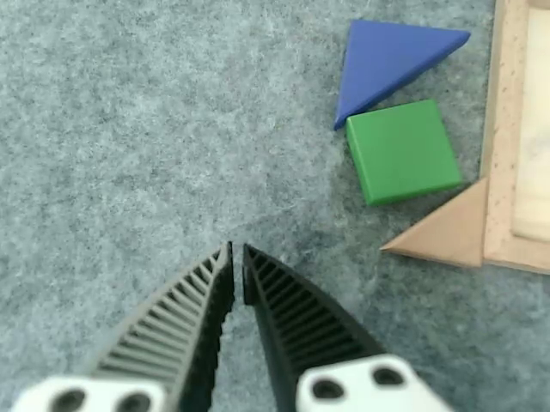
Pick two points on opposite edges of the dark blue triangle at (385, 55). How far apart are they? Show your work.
Real size ≈ 3.3 cm
Endpoints: (362, 19), (404, 85)
Size in the image = √((404 − 362)² + (85 − 19)²) = 78 px
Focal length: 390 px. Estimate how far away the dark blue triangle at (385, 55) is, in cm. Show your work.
Depth = focal length × real size / size in the image = 390 × 3.3 / 78 = 16.5 cm
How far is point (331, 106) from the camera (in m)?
0.162
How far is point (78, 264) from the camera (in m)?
0.152
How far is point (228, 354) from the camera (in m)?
0.143
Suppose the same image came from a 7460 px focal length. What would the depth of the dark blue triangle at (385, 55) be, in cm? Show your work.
Depth = focal length × real size / size in the image = 7460 × 3.3 / 78 = 315.6 cm
